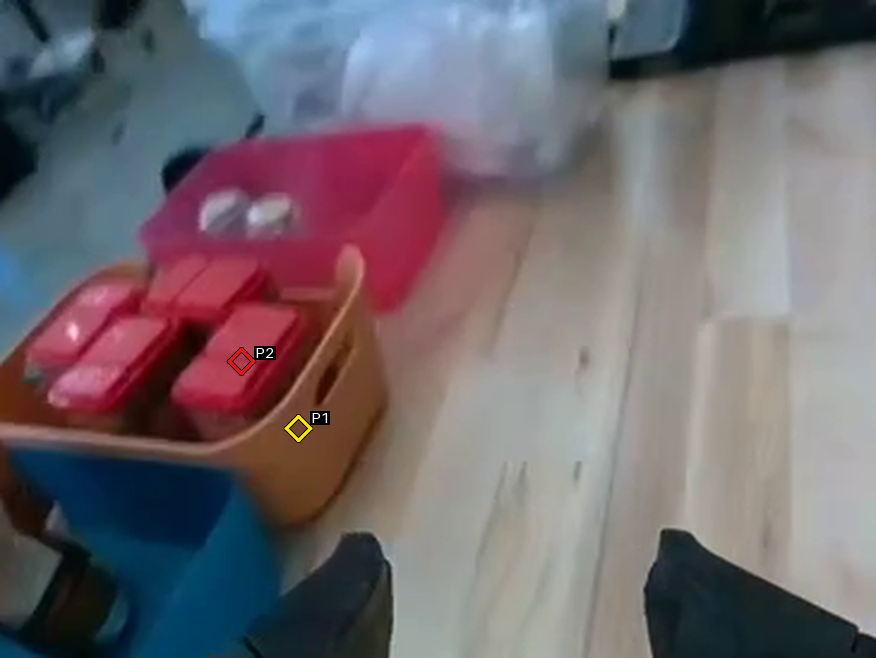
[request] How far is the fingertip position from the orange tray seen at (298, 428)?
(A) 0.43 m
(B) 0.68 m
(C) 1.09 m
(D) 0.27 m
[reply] (D) 0.27 m
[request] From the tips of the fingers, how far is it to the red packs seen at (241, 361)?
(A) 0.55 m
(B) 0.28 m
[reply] (B) 0.28 m
